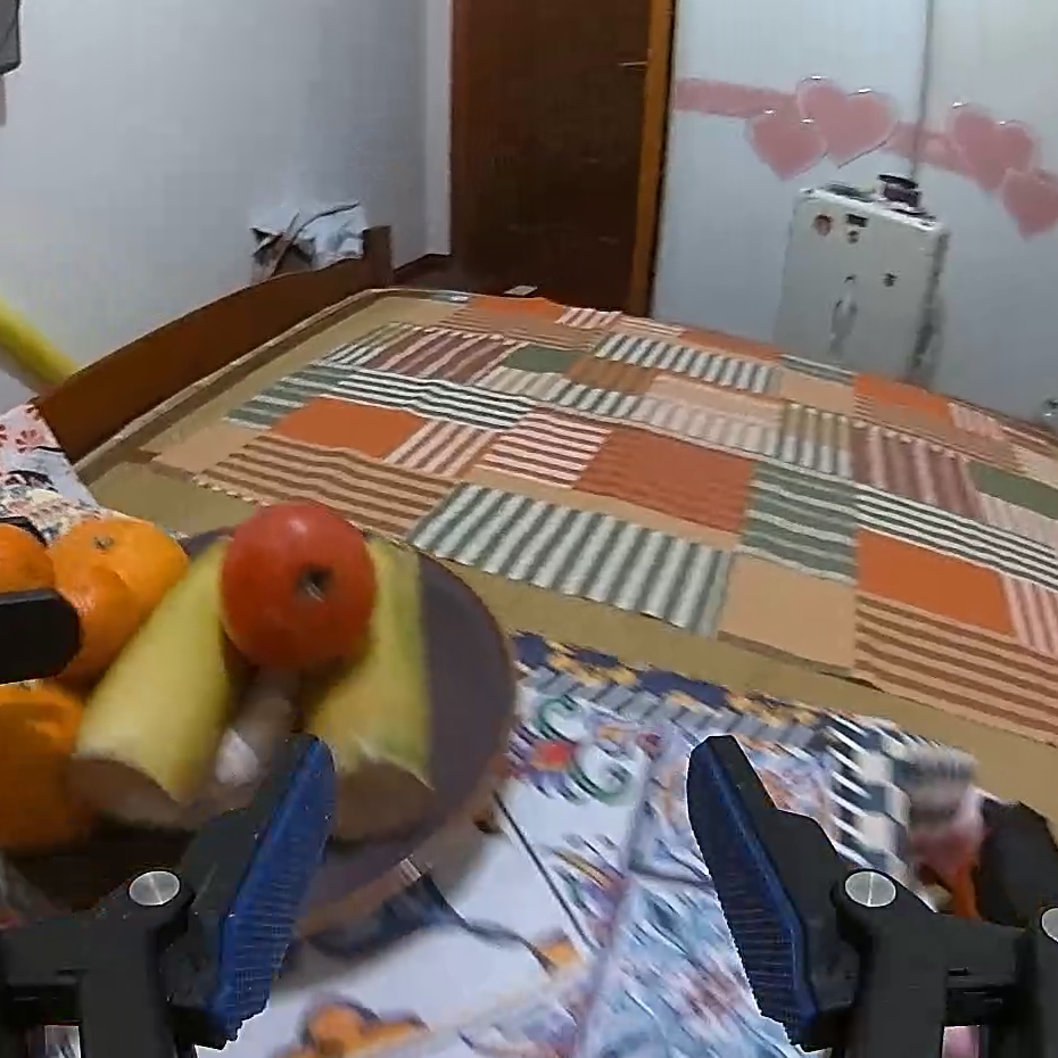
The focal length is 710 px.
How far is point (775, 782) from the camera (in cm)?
22.4
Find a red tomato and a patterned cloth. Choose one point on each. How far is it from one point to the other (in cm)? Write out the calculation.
Red tomato: at (296, 567), depth: about 18.0 cm
Patterned cloth: at (890, 536), depth: about 67.8 cm
Gap across the image: about 47.0 cm
Depth gap = 67.8 - 18.0 = 49.8 cm
Straight-line distance = sqrt(gap across the image^2 + depth gap^2) = sqrt(47.0^2 + 49.8^2) = 68.5 cm
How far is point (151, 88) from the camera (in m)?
1.189
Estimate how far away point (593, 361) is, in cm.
101.9
